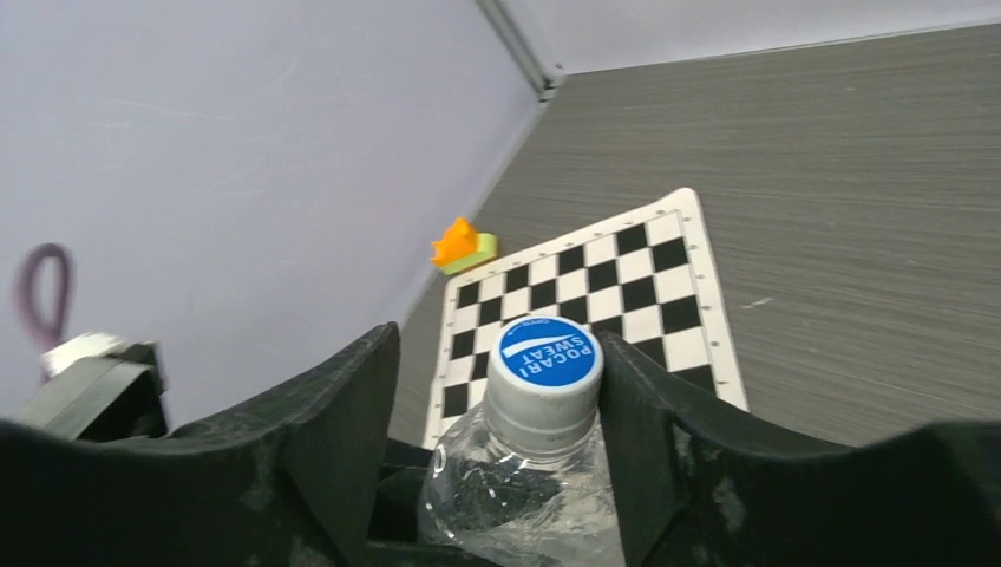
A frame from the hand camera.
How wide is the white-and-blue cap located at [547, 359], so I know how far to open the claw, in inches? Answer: 1.1 in
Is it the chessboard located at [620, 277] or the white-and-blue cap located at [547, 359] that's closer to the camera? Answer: The white-and-blue cap
